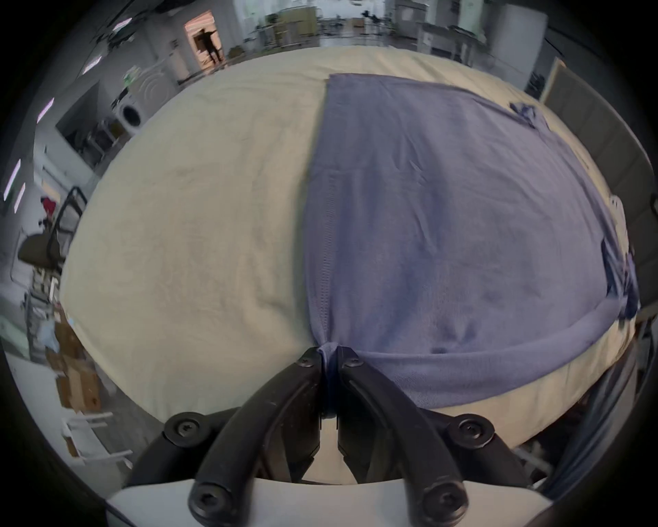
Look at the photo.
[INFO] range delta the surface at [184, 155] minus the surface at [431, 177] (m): 0.05
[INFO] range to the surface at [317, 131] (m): 0.19
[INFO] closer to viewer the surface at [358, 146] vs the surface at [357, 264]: surface at [357, 264]
